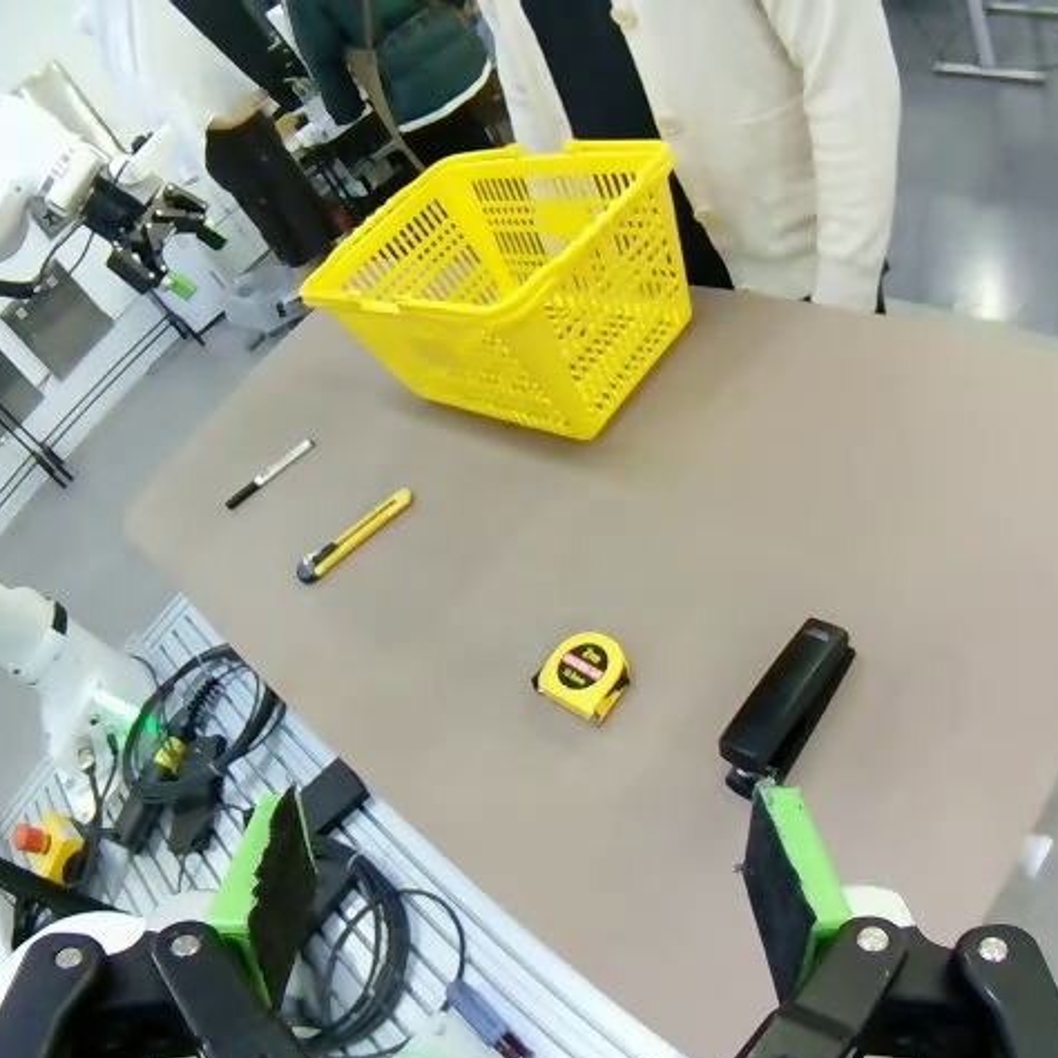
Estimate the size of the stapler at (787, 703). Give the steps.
Actual span ≈ 12.0 cm
Edge pixels: (732, 787), (838, 627)
Apparent span = √((838 - 732)² + (787 - 627)²) = 192 px
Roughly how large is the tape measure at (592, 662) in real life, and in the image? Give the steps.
Actual span ≈ 6.0 cm
Edge pixels: (567, 707), (608, 636)
Apparent span = √((608 - 567)² + (707 - 636)²) = 82 px
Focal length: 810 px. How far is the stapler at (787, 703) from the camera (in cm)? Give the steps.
Depth = focal length · actual span / apparent span = 810 · 12.0 / 192 = 50.6 cm
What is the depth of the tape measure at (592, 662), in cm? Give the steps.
Depth = focal length · actual span / apparent span = 810 · 6.0 / 82 = 59.3 cm
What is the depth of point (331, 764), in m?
0.833
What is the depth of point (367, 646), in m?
0.720
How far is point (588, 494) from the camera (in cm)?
70.9
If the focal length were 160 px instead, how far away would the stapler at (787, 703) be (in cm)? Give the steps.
Depth = focal length · actual span / apparent span = 160 · 12.0 / 192 = 10.0 cm
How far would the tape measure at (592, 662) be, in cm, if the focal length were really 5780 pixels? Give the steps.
Depth = focal length · actual span / apparent span = 5780 · 6.0 / 82 = 422.9 cm
